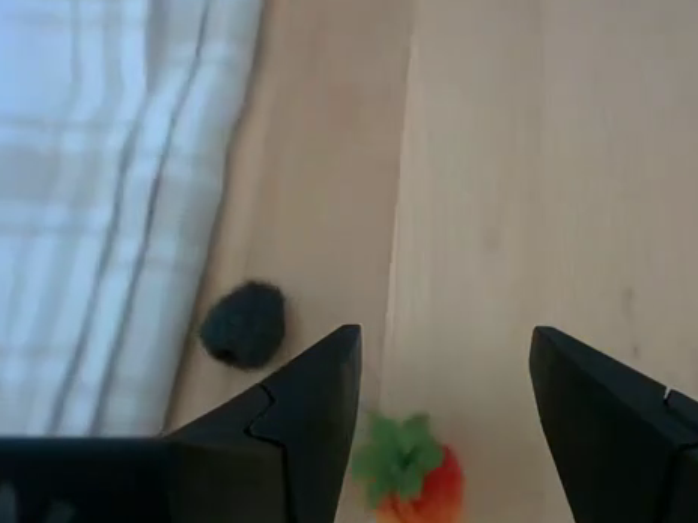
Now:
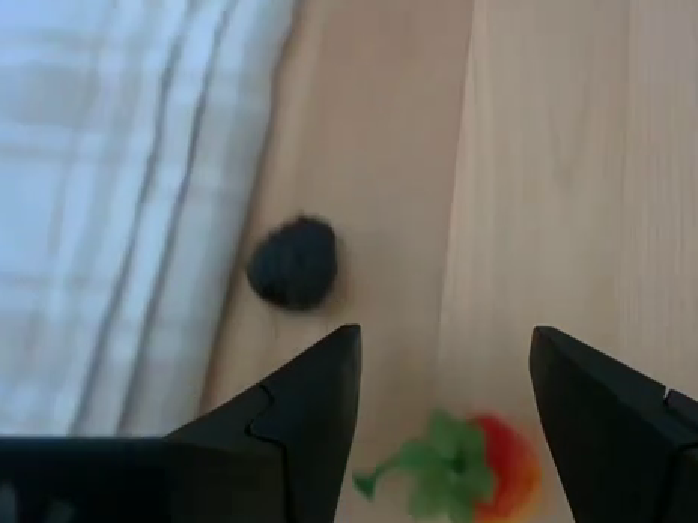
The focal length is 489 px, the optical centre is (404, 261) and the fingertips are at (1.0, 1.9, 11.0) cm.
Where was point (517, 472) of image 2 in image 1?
[447, 487]
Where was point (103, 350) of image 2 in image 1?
[62, 411]
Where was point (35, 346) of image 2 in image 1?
out of view
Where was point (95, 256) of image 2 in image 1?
[54, 324]
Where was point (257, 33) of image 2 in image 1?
[211, 113]
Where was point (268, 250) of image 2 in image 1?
[220, 313]
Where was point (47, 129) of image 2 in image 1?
[9, 205]
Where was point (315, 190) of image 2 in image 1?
[264, 259]
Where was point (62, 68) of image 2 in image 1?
[26, 149]
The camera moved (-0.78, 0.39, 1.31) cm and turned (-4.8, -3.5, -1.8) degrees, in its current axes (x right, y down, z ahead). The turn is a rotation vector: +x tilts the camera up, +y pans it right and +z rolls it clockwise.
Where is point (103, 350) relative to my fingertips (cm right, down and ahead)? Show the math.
Same point in image 1: (62, 411)
Lens distortion: small
Without the rotation = (62, 411) rotated by (4.8, 3.5, 1.8) degrees = (107, 353)
Parallax in x = 107 - 103 = 4 px, too small to triangulate
Depth by eye ≈ 10.8 cm
Right of the camera = (x - centre x) * depth / focal length = (103 - 404) * 10.8 / 489 = -6.6 cm
Down from the camera = (y - centre y) * depth / focal length = (350 - 261) * 10.8 / 489 = 2.0 cm
Offset = (right, down, depth) - fingertips = (-6.6, 2.0, 10.8) - (1.0, 1.9, 11.0) = (-7.6, 0.1, -0.2) cm
If I closed now, would that point be between the fingertips? no
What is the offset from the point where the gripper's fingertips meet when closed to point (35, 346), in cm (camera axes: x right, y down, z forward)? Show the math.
Same point in image 1: out of view, so can't triangulate
Depth by eye ≈ 10.7 cm
Right of the camera = (x - centre x) * depth / focal length = (35 - 404) * 10.7 / 489 = -8.1 cm
Down from the camera = (y - centre y) * depth / focal length = (346 - 261) * 10.7 / 489 = 1.9 cm
Offset = (right, down, depth) - fingertips = (-8.1, 1.9, 10.7) - (1.0, 1.9, 11.0) = (-9.1, 0.0, -0.3) cm
If I closed now, would that point be between the fingertips? no
